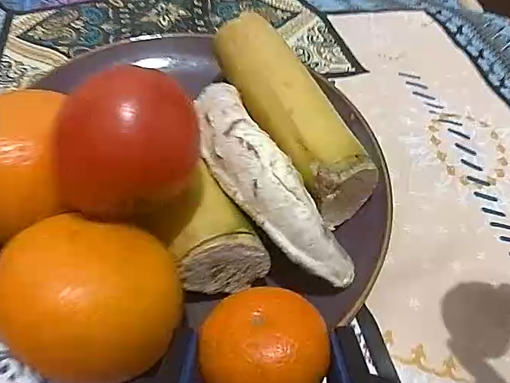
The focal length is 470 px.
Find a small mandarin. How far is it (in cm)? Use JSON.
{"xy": [263, 348], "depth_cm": 10.3}
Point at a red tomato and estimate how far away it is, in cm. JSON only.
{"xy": [127, 140], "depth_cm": 12.7}
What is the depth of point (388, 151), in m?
0.235
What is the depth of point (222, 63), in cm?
21.1
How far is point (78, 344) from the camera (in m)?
0.120
